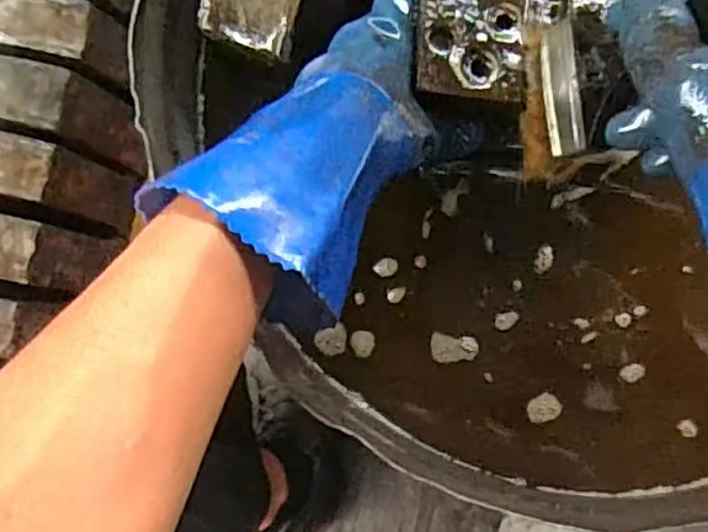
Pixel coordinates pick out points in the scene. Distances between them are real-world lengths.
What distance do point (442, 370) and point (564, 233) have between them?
12.3cm

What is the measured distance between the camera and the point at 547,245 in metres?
0.462

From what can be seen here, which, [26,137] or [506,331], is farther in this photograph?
[26,137]

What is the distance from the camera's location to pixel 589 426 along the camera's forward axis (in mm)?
439

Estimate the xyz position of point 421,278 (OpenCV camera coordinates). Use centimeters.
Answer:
(4.8, 1.0, 48.1)

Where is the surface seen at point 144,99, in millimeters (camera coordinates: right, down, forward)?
(-123, -100, 462)

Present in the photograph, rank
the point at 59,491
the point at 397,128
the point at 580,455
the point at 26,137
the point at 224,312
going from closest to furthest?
the point at 59,491, the point at 224,312, the point at 397,128, the point at 580,455, the point at 26,137

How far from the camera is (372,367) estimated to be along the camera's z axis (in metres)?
0.480

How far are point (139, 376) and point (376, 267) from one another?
0.740 feet

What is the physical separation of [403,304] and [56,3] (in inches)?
20.92

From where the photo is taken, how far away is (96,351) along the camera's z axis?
28.7 centimetres

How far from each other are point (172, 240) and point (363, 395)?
0.197 m

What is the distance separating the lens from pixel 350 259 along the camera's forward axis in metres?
0.362

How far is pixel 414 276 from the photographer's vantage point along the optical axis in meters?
0.482

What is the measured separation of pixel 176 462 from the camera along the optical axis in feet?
0.964

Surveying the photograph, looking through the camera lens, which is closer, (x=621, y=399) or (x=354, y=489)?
(x=621, y=399)

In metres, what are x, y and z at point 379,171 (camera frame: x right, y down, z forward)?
(0.016, -0.048, 0.373)

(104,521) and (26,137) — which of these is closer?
(104,521)

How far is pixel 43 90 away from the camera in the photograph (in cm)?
77.0

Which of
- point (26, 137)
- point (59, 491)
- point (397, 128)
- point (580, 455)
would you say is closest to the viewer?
point (59, 491)

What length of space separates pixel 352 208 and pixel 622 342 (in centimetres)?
21.3

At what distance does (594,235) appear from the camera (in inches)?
17.84

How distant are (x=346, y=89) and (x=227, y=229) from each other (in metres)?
0.106
